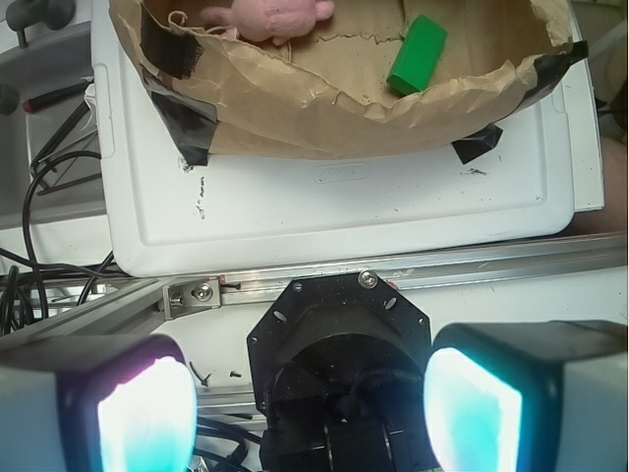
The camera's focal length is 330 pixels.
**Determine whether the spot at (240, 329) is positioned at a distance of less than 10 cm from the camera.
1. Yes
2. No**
2. No

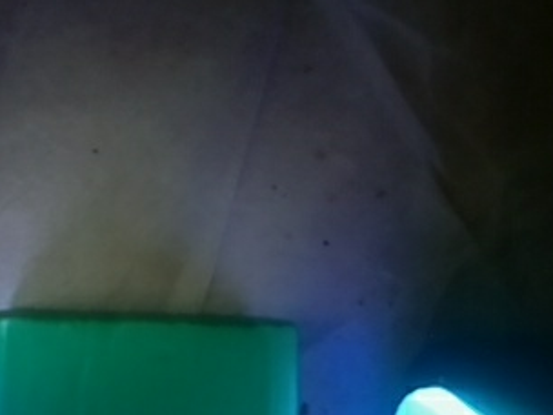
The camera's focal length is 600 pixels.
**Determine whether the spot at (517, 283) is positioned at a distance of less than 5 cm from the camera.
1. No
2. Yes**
1. No

